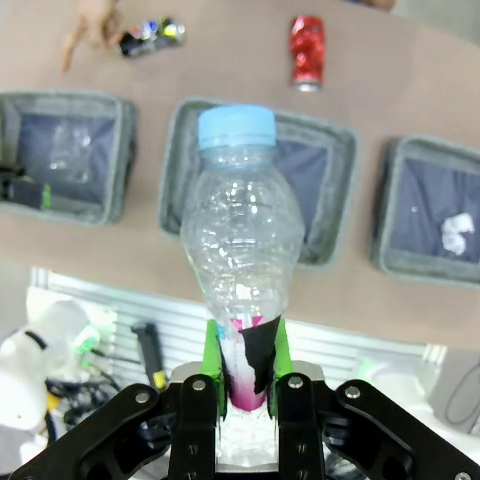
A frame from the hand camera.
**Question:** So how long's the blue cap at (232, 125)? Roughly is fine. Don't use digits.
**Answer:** Three centimetres.

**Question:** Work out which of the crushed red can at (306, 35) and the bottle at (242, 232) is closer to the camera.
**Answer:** The bottle.

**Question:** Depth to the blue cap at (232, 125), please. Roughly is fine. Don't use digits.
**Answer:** Thirteen centimetres.

